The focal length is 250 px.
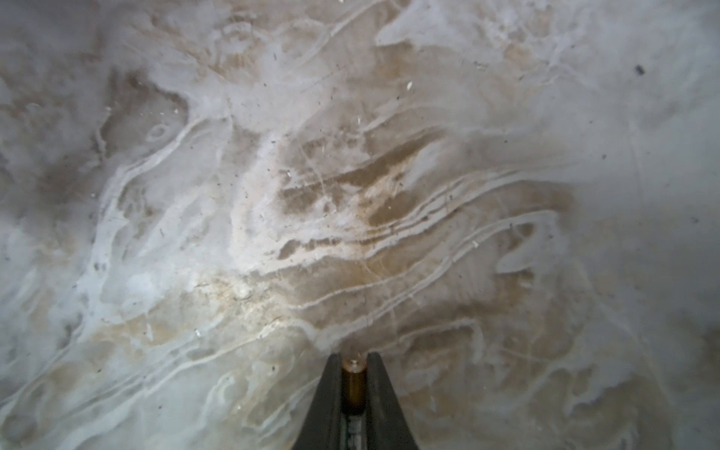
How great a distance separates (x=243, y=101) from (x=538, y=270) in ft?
0.42

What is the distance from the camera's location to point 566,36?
96 mm

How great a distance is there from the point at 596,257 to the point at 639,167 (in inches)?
1.42

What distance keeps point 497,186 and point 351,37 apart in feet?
0.25

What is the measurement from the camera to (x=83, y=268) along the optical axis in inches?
3.92

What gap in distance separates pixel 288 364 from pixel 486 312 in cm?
7.9

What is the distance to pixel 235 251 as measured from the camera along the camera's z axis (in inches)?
3.88

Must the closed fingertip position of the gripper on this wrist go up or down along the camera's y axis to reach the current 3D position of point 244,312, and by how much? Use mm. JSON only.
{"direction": "up", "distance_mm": 18}

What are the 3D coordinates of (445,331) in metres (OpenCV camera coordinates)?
(0.035, 0.040, 0.098)

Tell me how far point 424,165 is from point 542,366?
0.09 metres

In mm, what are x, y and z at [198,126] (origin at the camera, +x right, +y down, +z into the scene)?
(-60, -35, 98)

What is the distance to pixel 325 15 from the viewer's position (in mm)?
96

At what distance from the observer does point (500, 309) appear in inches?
3.85

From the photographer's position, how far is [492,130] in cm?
9.7

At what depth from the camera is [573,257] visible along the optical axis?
0.10 meters

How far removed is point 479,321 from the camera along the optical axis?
9.8 centimetres

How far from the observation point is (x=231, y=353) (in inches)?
3.91

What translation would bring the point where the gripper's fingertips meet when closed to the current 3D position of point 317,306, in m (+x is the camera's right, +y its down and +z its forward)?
(-0.013, -0.020, 0.004)

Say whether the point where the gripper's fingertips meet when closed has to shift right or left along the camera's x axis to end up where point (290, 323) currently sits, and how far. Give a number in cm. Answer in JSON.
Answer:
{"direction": "left", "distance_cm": 2.4}

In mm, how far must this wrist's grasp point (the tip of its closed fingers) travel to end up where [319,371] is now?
14

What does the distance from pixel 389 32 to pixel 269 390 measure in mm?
138

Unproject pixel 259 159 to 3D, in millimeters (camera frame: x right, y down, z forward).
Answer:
(-37, -23, 98)
